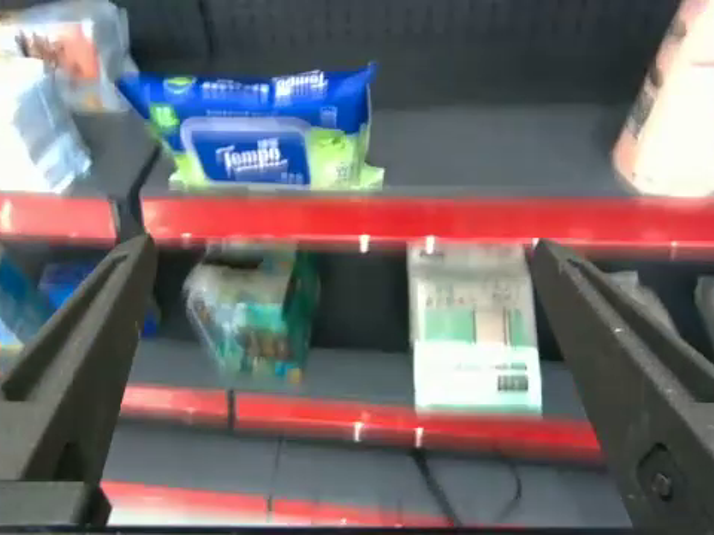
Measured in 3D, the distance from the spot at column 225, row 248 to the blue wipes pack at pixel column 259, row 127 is 32.6 centimetres.
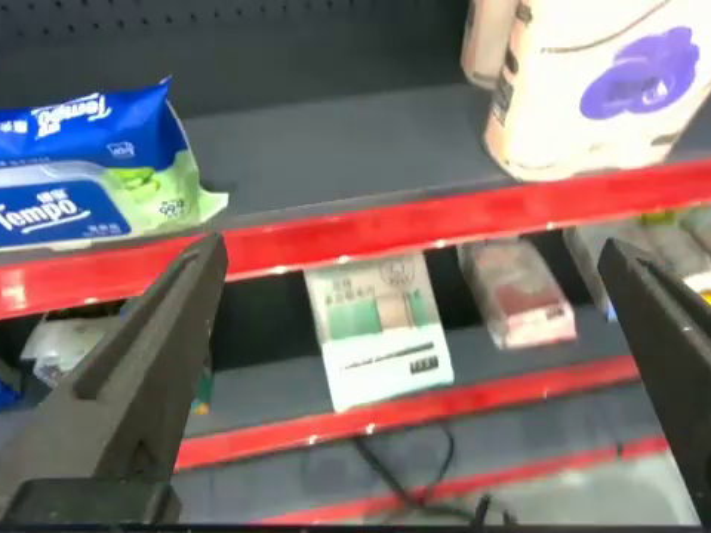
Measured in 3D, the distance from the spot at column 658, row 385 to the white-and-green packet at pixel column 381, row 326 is 58.1 centimetres.
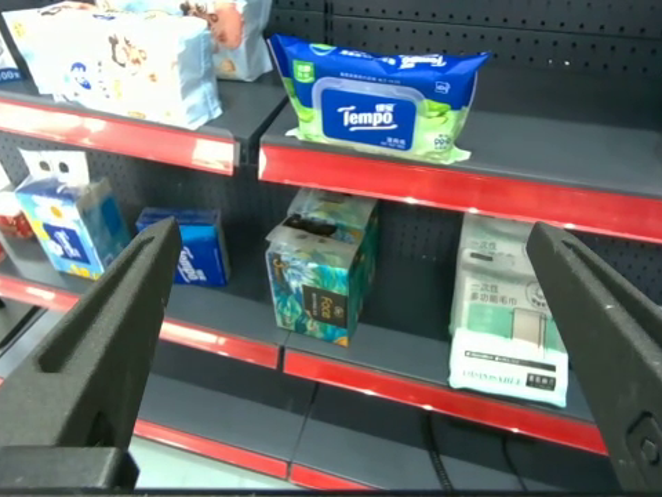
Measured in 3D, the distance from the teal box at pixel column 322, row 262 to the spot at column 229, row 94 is 25.9 centimetres.
